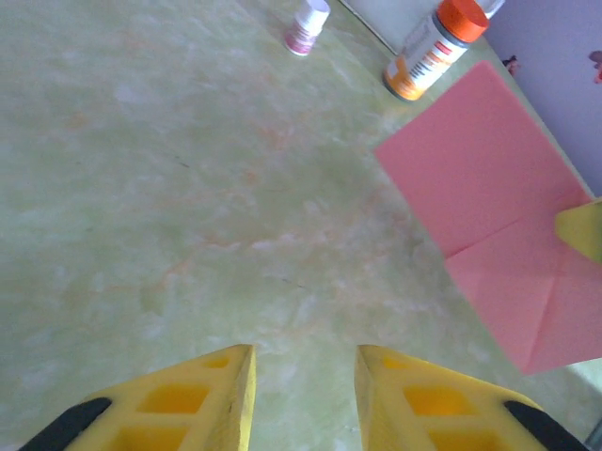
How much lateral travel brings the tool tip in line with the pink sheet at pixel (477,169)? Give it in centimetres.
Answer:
right 11.4cm
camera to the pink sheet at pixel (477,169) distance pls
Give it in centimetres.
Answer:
about 24.6cm
